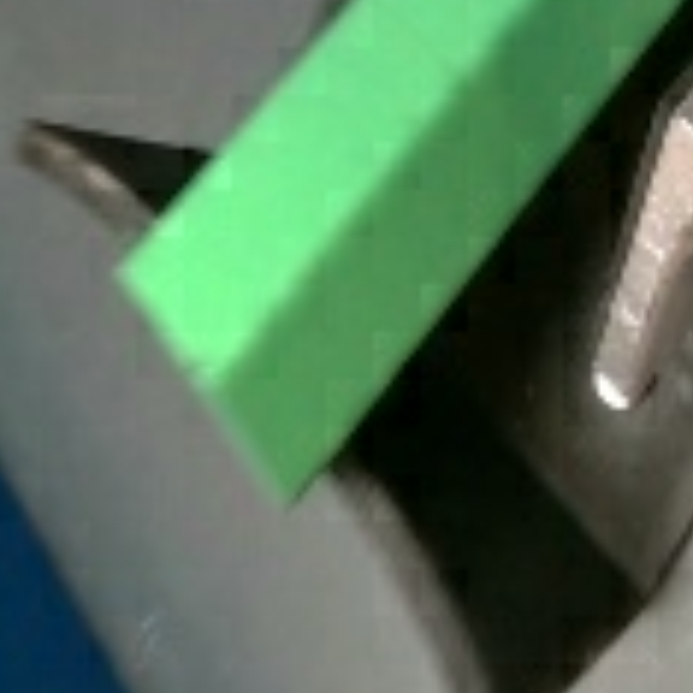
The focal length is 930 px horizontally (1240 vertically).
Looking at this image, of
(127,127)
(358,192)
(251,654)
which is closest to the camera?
(358,192)

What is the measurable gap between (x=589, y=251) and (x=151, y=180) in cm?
8.8

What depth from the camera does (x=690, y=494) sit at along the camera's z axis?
0.175 meters

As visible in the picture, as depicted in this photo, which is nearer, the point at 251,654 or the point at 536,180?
the point at 536,180

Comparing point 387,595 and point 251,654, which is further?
point 251,654

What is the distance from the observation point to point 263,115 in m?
0.139

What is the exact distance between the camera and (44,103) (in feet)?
0.940

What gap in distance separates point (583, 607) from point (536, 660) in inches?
0.94

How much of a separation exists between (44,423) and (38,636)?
5.0 centimetres

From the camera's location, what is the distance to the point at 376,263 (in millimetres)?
135

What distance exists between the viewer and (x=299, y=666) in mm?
238

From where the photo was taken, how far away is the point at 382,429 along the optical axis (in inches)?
6.63

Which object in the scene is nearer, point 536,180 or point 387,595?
point 536,180

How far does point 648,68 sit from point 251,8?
108mm

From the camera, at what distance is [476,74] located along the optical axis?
13.7 centimetres

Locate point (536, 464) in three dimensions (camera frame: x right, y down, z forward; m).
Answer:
(0.039, 0.018, 0.193)

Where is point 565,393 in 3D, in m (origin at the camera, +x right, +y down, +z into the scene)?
(0.044, 0.007, 0.188)

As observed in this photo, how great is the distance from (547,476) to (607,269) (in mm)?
34

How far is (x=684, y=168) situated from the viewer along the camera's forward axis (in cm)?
10.8

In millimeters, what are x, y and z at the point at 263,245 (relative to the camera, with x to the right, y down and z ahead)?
(-12, -11, 131)

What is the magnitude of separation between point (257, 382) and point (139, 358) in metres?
0.145

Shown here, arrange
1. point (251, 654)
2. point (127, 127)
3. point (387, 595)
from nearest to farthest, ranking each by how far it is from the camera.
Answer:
point (387, 595), point (251, 654), point (127, 127)

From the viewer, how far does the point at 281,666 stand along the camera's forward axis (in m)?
0.240
